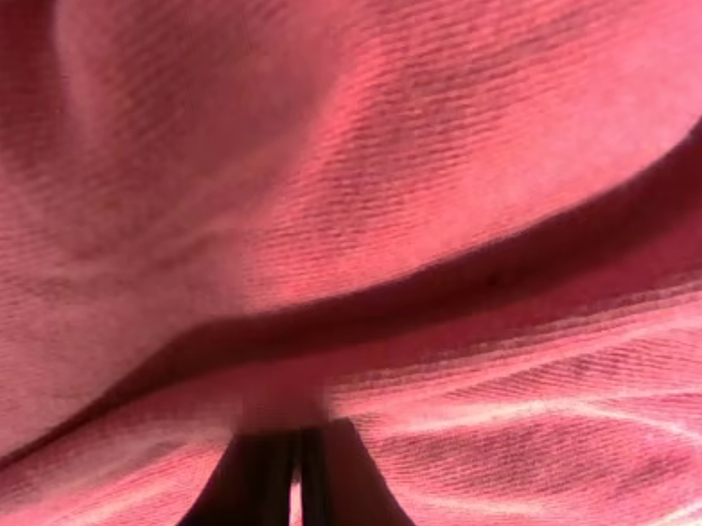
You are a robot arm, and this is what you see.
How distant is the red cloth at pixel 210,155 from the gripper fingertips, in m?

Estimated at 0.048 m.

